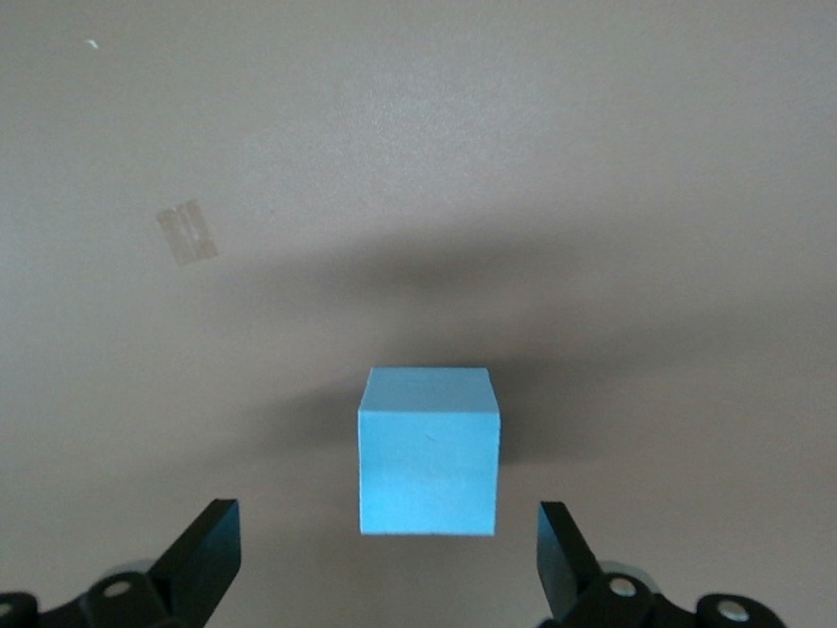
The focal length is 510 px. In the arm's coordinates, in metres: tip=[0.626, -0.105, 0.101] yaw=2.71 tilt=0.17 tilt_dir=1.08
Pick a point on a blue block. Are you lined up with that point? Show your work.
Blue block: at (430, 452)
Spot straight below the gripper: (396, 457)
Gap right in the picture ~ 0.013 m
Gap up in the picture ~ 0.003 m
Picture right, in the arm's axes = (cos(yaw), sin(yaw)) = (cos(2.71), sin(2.71)) = (-0.908, 0.418)
Picture up, in the arm's axes = (-sin(yaw), cos(yaw)) = (-0.418, -0.908)
Move = gap right * picture right + gap up * picture up = 0.013 * (-0.908, 0.418) + 0.003 * (-0.418, -0.908) = (-0.013, 0.003) m
Target = tip + move = (0.626, -0.105) + (-0.013, 0.003) = (0.613, -0.102) m
Length of the move = sqrt((-0.013)**2 + 0.003**2) = 0.013 m
Lined up (within 0.02 m)? 0.013 < 0.02, so yes
